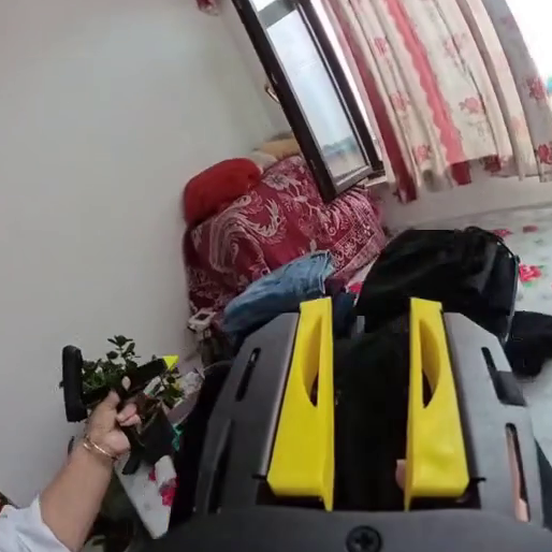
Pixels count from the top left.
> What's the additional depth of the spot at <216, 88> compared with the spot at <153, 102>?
approx. 0.9 ft
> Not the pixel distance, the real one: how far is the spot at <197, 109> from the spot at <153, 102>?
approx. 1.0 ft
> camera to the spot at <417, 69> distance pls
approx. 4.6 ft
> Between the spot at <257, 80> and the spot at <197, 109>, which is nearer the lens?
the spot at <197, 109>
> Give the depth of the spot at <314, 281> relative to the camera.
approx. 3.0 ft
